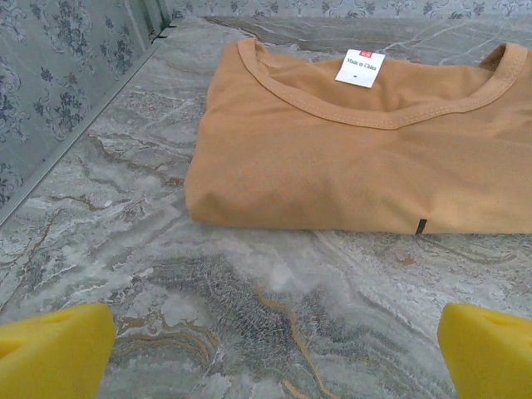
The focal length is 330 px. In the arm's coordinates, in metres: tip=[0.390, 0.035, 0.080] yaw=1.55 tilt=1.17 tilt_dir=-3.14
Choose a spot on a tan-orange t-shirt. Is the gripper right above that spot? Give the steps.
Tan-orange t-shirt: pixel (357, 165)
Spot straight below the gripper: (283, 377)
Error right in the picture ≈ 0.042 m
Error up in the picture ≈ 0.092 m
Picture right, in the arm's axes = (cos(yaw), sin(yaw)) = (cos(1.55), sin(1.55)) = (0.021, 1.000)
Picture up, in the arm's axes = (-sin(yaw), cos(yaw)) = (-1.000, 0.021)
Move = error right × picture right + error up × picture up = 0.042 × (0.021, 1.000) + 0.092 × (-1.000, 0.021) = (-0.091, 0.044) m
Target = tip + move = (0.390, 0.035) + (-0.091, 0.044) = (0.299, 0.079) m
Length of the move = √((-0.091)² + 0.044²) = 0.101 m
Lined up (within 0.02 m)? 0.101 ≥ 0.02, so no
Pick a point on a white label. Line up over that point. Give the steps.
White label: pixel (360, 68)
Spot straight below the gripper: (283, 377)
Error right in the picture ≈ 0.058 m
Error up in the picture ≈ 0.180 m
Picture right, in the arm's axes = (cos(yaw), sin(yaw)) = (cos(1.55), sin(1.55)) = (0.021, 1.000)
Picture up, in the arm's axes = (-sin(yaw), cos(yaw)) = (-1.000, 0.021)
Move = error right × picture right + error up × picture up = 0.058 × (0.021, 1.000) + 0.180 × (-1.000, 0.021) = (-0.179, 0.062) m
Target = tip + move = (0.390, 0.035) + (-0.179, 0.062) = (0.211, 0.097) m
Length of the move = √((-0.179)² + 0.062²) = 0.189 m
Lined up before moving (within 0.02 m)? 0.189 ≥ 0.02, so no
